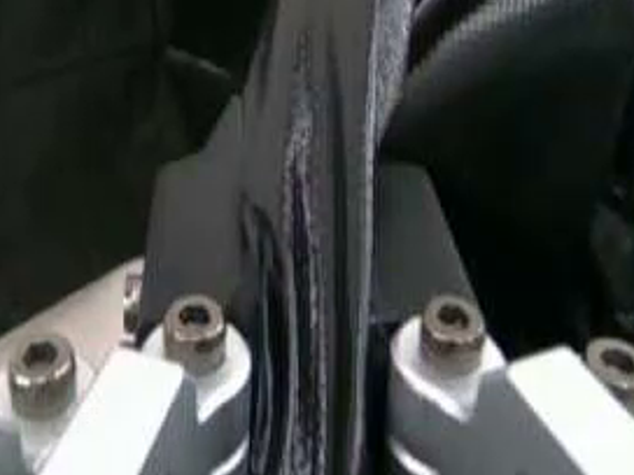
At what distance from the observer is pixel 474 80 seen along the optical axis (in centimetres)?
13.9

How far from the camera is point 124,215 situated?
0.49 m

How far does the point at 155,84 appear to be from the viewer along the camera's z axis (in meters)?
0.48

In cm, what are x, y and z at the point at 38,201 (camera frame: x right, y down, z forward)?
(-16.9, -1.6, 44.2)

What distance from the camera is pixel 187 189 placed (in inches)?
4.54

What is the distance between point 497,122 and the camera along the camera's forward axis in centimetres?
14.4

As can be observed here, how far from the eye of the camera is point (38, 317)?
472 millimetres

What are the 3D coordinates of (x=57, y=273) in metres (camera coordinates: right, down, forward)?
(-0.165, 0.018, 0.466)

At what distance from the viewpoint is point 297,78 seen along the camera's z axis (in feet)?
0.35

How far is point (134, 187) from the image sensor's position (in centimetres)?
48.9

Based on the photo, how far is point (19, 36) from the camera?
403mm
